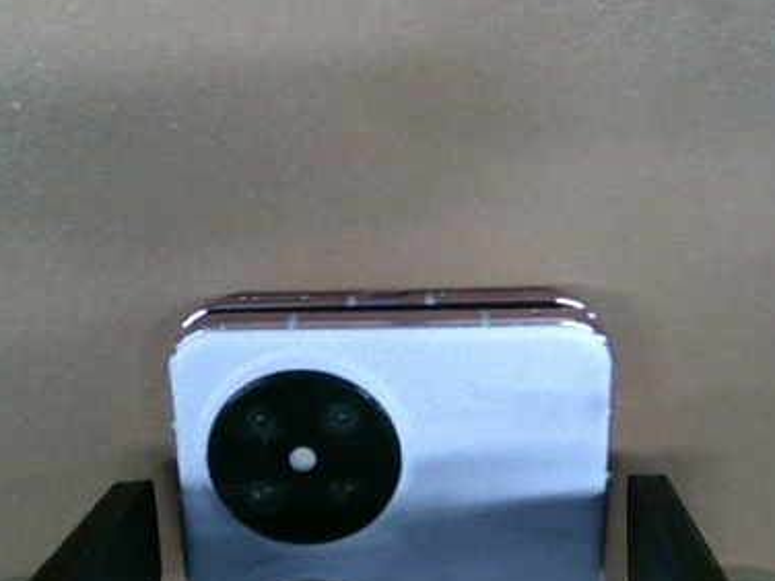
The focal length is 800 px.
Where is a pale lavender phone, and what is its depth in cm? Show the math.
Location: (394, 464)
Opposite edges: (184, 490), (604, 490)
Apparent span = 604 − 184 = 420 px
Actual span ≈ 7.1 cm
Depth = focal length × actual span ÷ apparent span = 800 × 7.1 ÷ 420 = 13.5 cm
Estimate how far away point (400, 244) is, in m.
0.137
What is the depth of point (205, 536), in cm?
13.6
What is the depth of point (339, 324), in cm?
13.0
